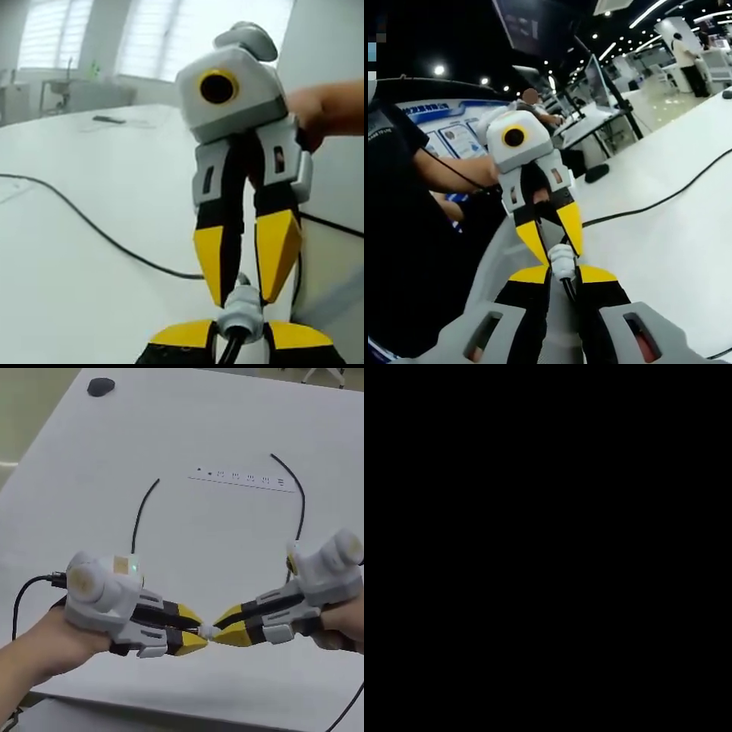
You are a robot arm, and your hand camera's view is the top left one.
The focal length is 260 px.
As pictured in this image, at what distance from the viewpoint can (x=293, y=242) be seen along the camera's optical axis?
13.1 cm

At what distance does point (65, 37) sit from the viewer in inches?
124.06

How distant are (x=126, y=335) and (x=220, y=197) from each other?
210 mm

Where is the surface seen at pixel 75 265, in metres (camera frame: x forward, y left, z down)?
(0.355, 0.164, 0.119)

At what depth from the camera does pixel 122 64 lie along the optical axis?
2855mm

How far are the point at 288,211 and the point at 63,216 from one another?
0.437m

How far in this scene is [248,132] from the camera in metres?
0.197

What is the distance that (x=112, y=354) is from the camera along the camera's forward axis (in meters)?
0.235

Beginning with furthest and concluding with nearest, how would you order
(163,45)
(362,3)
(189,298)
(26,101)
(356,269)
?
(26,101) → (163,45) → (362,3) → (189,298) → (356,269)

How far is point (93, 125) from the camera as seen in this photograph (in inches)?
45.10

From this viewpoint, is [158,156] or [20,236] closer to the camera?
[20,236]

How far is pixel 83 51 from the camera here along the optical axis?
3.064 meters

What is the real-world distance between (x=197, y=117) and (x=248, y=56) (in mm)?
60

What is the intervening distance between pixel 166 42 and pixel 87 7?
152.1 cm

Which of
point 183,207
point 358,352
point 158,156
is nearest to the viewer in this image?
point 358,352

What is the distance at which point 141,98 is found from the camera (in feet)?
9.315

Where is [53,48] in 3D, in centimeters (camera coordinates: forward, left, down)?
(330.3, 207.8, -203.2)

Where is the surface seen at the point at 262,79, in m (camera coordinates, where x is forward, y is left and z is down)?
(0.164, -0.052, -0.071)

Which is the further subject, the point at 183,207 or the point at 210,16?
the point at 210,16

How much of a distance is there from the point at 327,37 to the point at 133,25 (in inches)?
82.93

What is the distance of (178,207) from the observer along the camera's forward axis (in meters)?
0.566

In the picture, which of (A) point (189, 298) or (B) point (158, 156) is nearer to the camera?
(A) point (189, 298)

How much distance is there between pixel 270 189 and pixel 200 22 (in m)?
2.725
